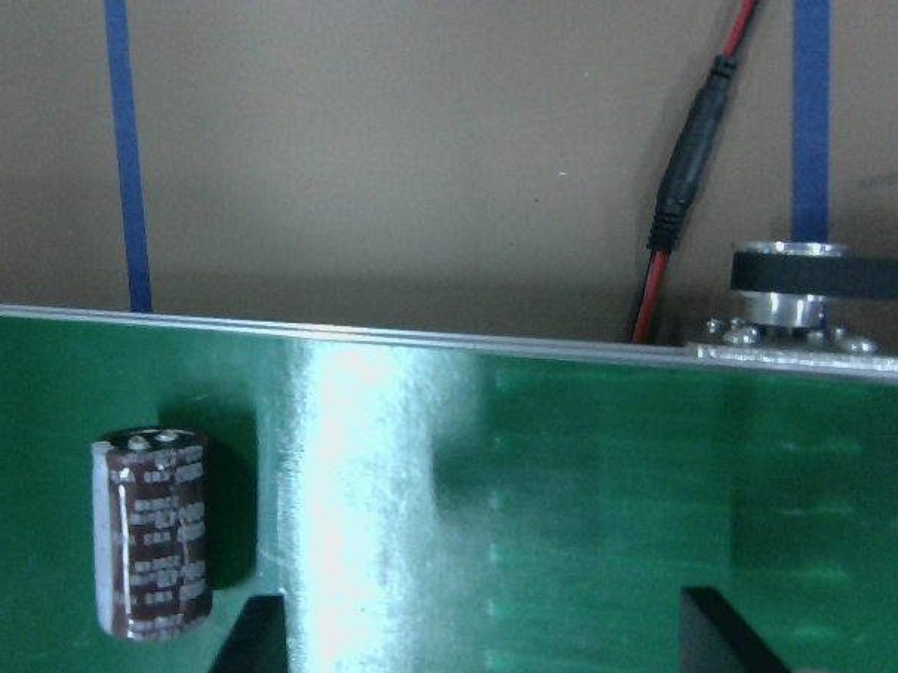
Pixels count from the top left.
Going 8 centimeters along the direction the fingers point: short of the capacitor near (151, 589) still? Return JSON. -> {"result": false}
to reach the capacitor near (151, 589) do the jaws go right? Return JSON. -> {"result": false}
